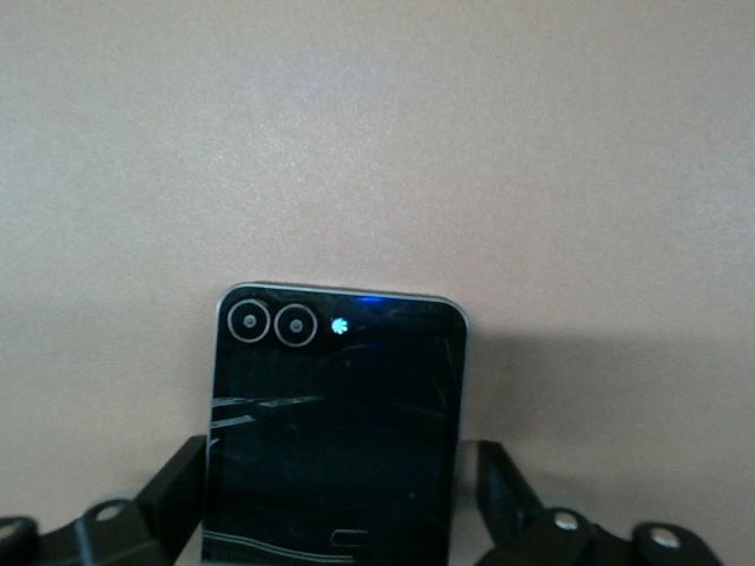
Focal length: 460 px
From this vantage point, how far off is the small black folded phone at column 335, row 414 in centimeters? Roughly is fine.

About 13 centimeters

